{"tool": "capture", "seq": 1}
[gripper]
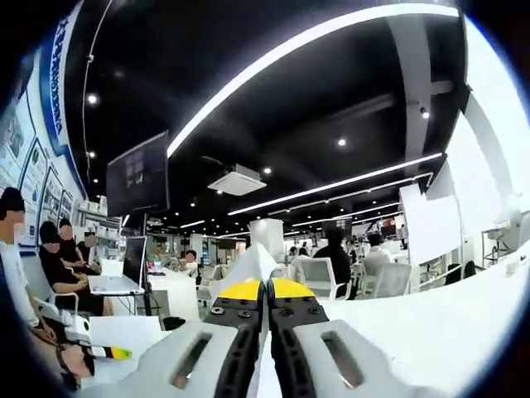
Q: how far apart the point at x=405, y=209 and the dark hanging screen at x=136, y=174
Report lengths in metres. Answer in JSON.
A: {"result_m": 5.92}
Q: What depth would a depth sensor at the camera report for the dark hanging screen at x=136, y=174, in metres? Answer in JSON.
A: {"result_m": 0.68}
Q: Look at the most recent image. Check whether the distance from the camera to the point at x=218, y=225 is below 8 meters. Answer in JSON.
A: {"result": true}
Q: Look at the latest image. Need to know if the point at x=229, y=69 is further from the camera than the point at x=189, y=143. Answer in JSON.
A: {"result": false}
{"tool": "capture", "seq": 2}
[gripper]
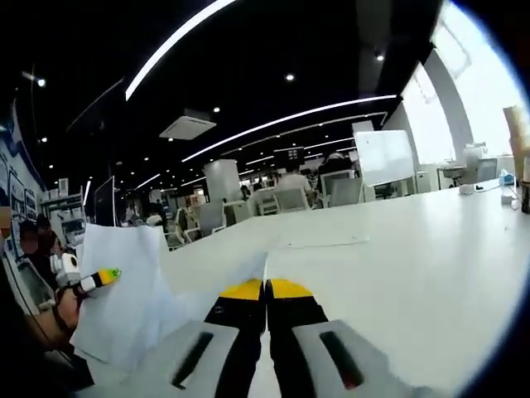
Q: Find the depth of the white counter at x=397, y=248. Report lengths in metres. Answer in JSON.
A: {"result_m": 0.31}
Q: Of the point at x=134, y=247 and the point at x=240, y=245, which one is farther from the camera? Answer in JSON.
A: {"result": "point at x=240, y=245"}
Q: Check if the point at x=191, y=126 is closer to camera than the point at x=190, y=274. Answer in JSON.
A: {"result": false}
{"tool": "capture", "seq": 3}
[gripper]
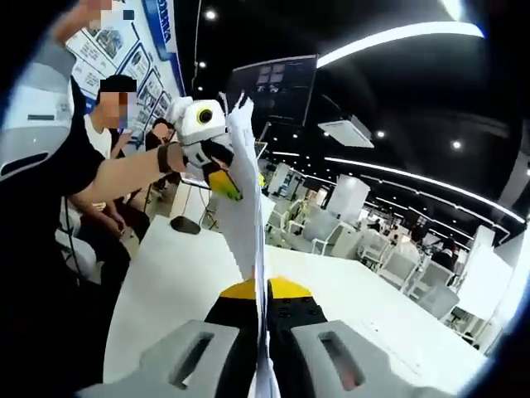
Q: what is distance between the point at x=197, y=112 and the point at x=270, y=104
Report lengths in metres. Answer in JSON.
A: {"result_m": 0.60}
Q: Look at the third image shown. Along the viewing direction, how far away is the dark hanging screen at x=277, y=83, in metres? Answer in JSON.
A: {"result_m": 0.67}
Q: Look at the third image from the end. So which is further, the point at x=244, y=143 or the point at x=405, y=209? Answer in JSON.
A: {"result": "point at x=405, y=209"}
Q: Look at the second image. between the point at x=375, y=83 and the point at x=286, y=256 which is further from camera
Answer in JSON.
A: {"result": "point at x=375, y=83"}
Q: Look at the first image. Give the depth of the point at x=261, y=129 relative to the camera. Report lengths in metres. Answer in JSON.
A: {"result_m": 2.60}
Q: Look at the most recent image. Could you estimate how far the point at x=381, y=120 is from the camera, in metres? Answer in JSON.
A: {"result_m": 2.37}
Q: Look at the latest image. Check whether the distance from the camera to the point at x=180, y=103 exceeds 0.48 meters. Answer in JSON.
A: {"result": false}
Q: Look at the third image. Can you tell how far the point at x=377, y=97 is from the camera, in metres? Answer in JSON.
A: {"result_m": 1.92}
